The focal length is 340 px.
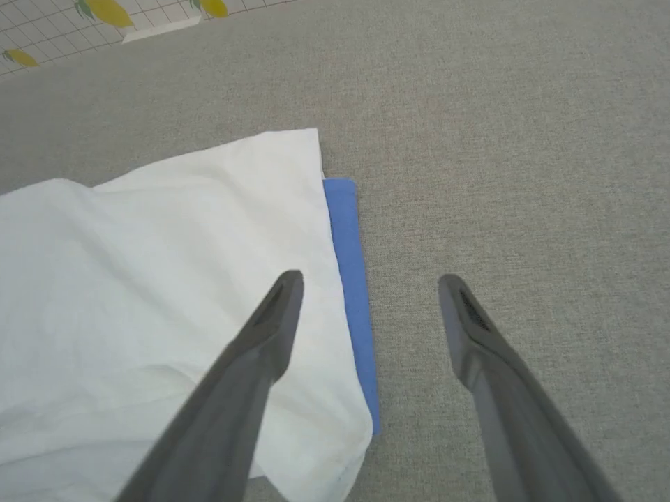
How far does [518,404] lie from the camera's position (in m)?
0.07

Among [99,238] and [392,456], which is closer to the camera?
[392,456]

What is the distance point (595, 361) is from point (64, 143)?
1.409 feet

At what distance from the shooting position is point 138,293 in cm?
21.0

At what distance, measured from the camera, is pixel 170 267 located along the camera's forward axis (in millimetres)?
210

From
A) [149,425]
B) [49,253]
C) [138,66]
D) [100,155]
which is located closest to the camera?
[149,425]

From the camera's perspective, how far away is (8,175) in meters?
0.32

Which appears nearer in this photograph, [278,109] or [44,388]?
[44,388]

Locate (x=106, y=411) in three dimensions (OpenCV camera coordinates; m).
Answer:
(-0.125, 0.088, 0.193)

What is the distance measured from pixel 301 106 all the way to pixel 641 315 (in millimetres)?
253

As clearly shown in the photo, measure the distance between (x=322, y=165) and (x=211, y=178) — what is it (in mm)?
73

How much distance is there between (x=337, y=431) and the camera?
15.9cm

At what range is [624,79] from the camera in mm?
223

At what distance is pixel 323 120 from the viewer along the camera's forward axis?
25.5 centimetres

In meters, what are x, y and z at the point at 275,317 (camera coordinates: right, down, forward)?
(-0.015, 0.017, 0.088)

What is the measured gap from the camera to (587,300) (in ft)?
0.55

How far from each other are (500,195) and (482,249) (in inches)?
1.49

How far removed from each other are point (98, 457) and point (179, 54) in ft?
1.13

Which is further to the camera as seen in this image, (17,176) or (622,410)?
(17,176)

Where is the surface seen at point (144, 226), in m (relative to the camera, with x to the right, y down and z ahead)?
(-0.121, -0.016, 0.226)

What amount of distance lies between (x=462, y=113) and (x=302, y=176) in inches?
4.68

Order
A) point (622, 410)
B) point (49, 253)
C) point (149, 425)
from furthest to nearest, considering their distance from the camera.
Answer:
point (49, 253)
point (149, 425)
point (622, 410)

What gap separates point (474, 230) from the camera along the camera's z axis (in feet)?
0.63
